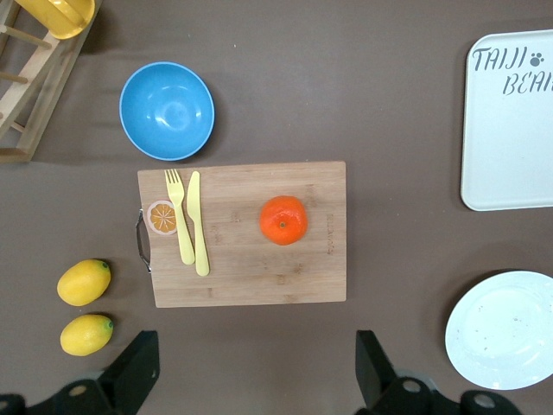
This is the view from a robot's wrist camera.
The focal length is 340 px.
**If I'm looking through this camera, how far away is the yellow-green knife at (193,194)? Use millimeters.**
534

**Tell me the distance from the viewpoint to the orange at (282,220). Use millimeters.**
484

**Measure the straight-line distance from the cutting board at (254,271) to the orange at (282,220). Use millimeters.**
129

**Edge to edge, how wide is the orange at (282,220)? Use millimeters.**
70

